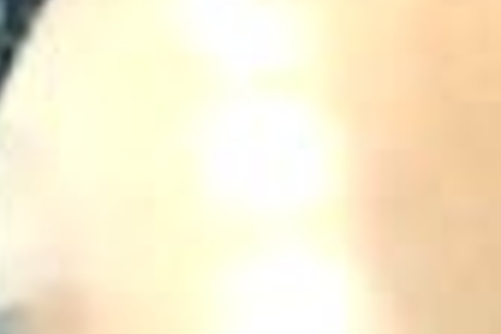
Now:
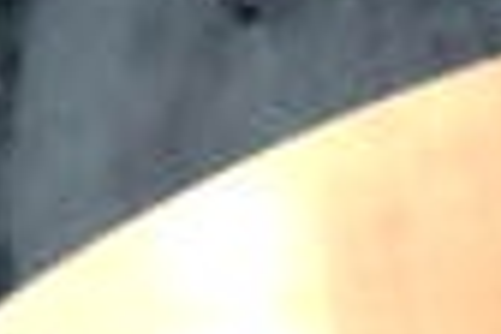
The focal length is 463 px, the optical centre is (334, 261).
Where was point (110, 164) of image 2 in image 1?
hidden
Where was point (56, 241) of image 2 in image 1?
hidden
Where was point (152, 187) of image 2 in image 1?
hidden
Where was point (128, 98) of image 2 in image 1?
out of view
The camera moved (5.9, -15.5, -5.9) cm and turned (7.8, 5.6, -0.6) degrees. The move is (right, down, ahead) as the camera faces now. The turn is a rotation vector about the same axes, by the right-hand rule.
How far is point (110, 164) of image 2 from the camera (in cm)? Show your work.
Match in image 1: hidden, so can't triangulate
Estimated depth ≈ 139.2 cm
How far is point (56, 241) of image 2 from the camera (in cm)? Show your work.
Match in image 1: hidden, so can't triangulate
Estimated depth ≈ 156.5 cm
